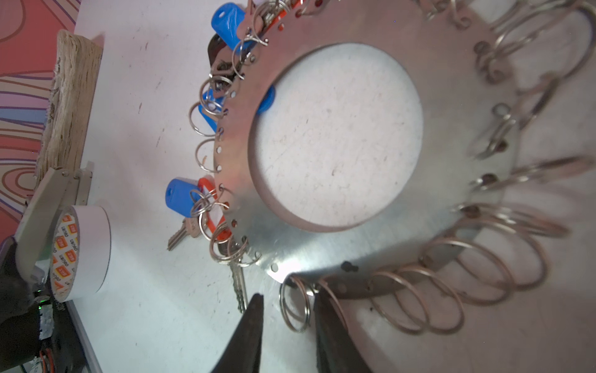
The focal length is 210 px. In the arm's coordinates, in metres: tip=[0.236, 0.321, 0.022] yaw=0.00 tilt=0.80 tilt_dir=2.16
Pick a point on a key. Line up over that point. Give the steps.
Key: pixel (189, 229)
Spot straight below the gripper: (298, 299)
Gap right in the picture ≈ -0.084 m
Gap up in the picture ≈ 0.030 m
Picture right, in the arm's axes = (cos(yaw), sin(yaw)) = (cos(0.00), sin(0.00)) = (1.000, 0.000)
Picture up, in the arm's axes = (-sin(yaw), cos(yaw)) = (0.000, 1.000)
Move = gap right * picture right + gap up * picture up = -0.084 * (1.000, 0.000) + 0.030 * (0.000, 1.000) = (-0.084, 0.030) m
New position = tip + move = (0.236, 0.321) + (-0.084, 0.030) = (0.152, 0.351) m
Length of the move = sqrt((-0.084)^2 + 0.030^2) = 0.089 m
Lined up before moving (within 0.02 m)? 0.089 >= 0.02, so no
